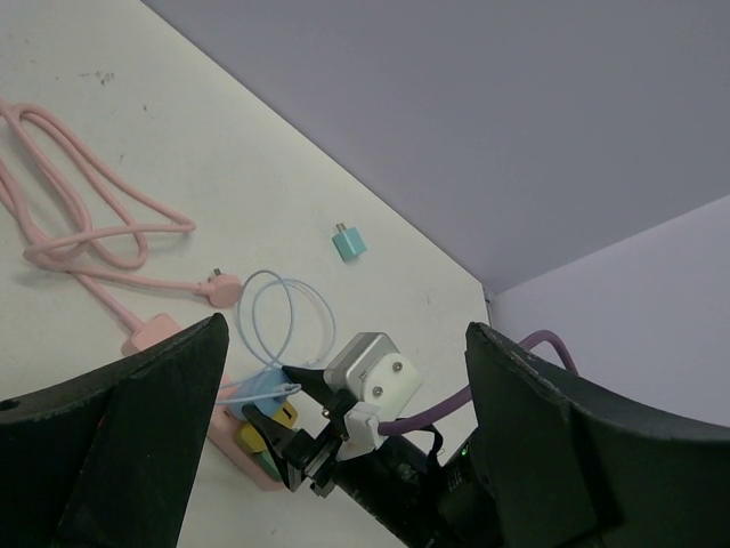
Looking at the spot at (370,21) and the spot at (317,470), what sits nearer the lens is the spot at (317,470).
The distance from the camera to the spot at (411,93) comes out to 685 mm.
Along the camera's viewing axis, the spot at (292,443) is 285 mm out.
